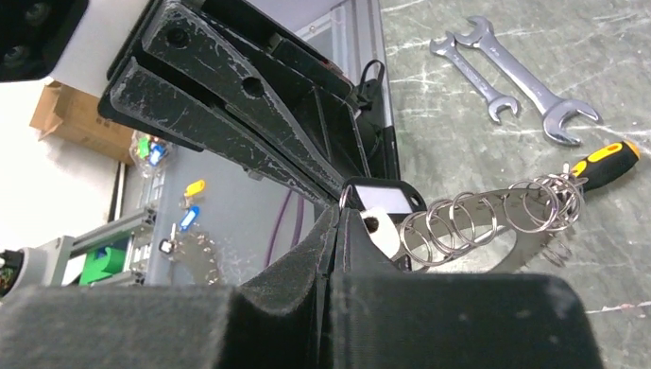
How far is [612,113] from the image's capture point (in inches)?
14.44

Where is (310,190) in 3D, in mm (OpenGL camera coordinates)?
(-6, -2, -174)

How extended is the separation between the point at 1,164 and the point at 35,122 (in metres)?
0.28

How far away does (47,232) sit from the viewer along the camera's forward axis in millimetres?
2421

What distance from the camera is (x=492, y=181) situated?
419 millimetres

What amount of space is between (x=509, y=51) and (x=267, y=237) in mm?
398

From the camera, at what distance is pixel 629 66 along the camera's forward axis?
0.37 m

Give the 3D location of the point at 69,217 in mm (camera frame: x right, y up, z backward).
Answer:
(-1497, -188, -2528)

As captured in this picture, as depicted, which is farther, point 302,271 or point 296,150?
point 296,150

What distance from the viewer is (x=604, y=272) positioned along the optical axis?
331 millimetres

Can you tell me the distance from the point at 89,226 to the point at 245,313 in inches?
115.64

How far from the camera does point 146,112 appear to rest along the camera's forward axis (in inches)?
6.68

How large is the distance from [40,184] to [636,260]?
282.8cm

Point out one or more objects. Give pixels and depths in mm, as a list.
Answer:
- yellow-and-black screwdriver [604,162]: 333 mm

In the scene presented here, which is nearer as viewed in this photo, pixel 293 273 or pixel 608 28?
pixel 293 273

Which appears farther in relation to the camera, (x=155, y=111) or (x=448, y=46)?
(x=448, y=46)

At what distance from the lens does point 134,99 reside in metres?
0.17

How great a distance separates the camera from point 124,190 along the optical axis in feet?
9.07
